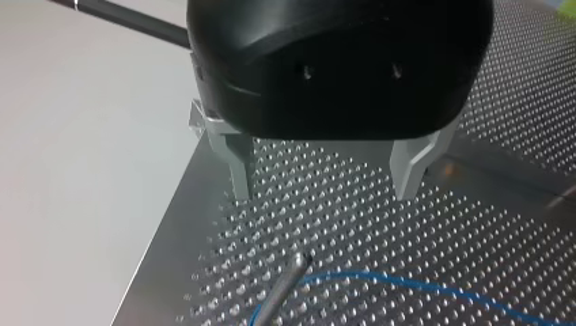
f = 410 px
the post at pixel (279,291) depth: 270 mm
the spot at (44,86) z-depth: 482 mm
the spot at (463,124) observed depth: 648 mm
Euclidean distance the spot at (292,143) to the post at pixel (279,291): 272 mm
true distance the spot at (44,86) to the spot at (279,174): 293 mm
estimated 3D distance, the spot at (463,124) to the spot at (493,86): 159 mm
